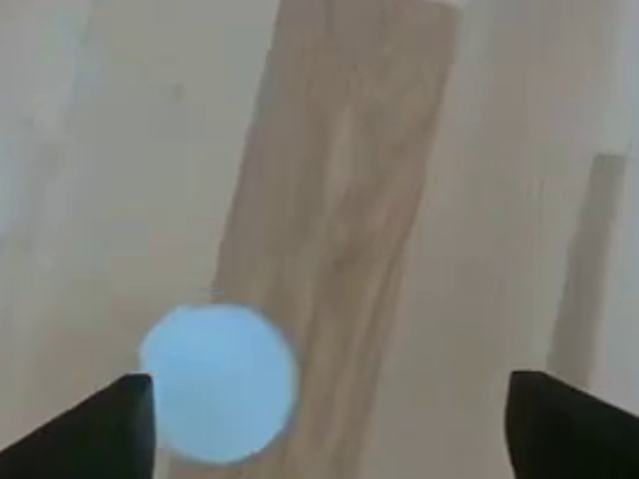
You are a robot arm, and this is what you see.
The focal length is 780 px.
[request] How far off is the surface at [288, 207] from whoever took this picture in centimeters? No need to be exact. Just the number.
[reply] 20
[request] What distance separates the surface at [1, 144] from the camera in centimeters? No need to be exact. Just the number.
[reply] 18
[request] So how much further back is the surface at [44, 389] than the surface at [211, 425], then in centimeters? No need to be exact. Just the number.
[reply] 5
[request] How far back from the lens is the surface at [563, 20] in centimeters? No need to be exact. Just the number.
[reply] 21
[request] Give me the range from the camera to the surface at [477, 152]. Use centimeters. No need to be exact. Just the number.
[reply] 21
